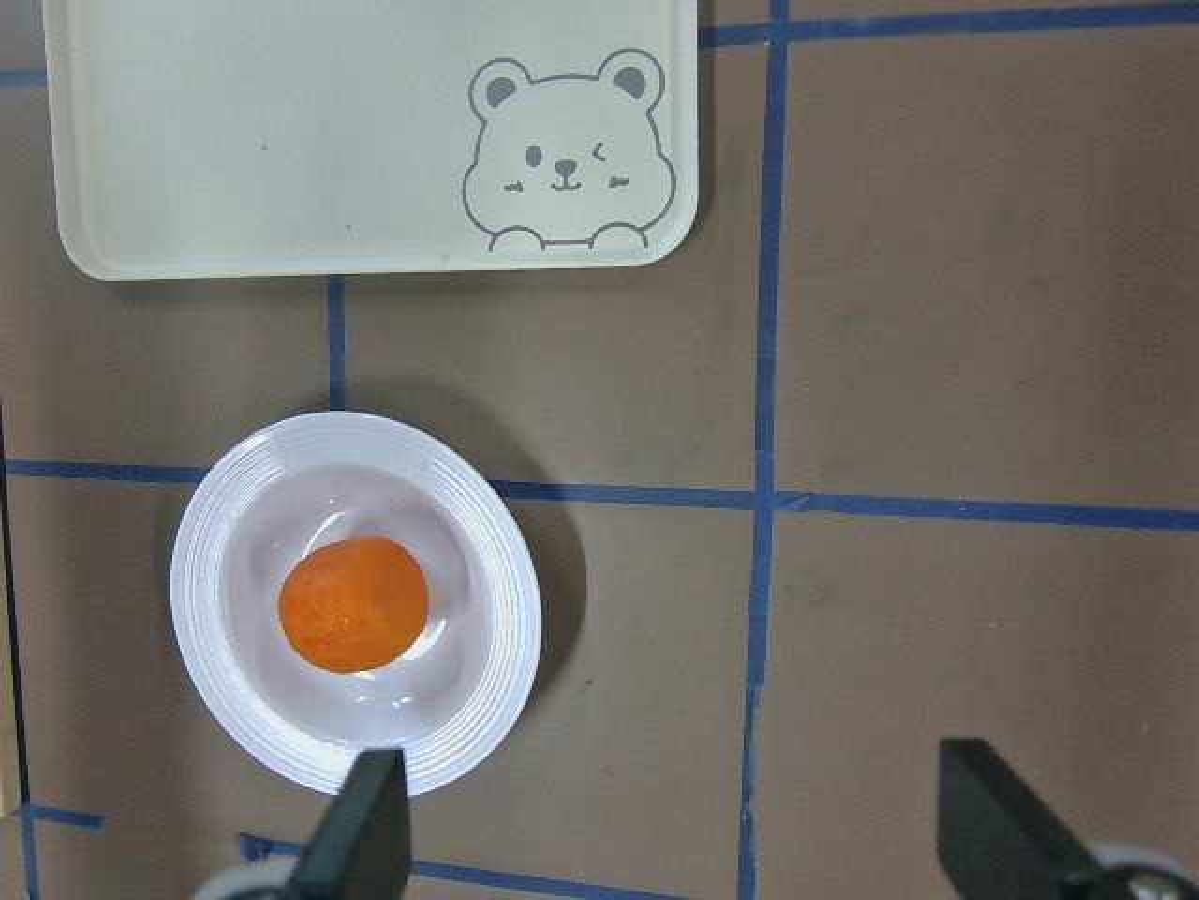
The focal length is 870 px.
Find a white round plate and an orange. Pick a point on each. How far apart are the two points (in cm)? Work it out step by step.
White round plate: pixel (319, 479), depth ≈ 48.7 cm
Orange: pixel (356, 595), depth ≈ 44.4 cm
Gap across the image ≈ 6.7 cm
Depth gap = 48.7 − 44.4 = 4.3 cm
Distance = √(gap across the image² + depth gap²) = √(6.7² + 4.3²) = 8.0 cm
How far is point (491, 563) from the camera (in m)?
0.467
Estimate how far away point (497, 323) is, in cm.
47.8
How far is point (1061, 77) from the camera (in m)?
0.407
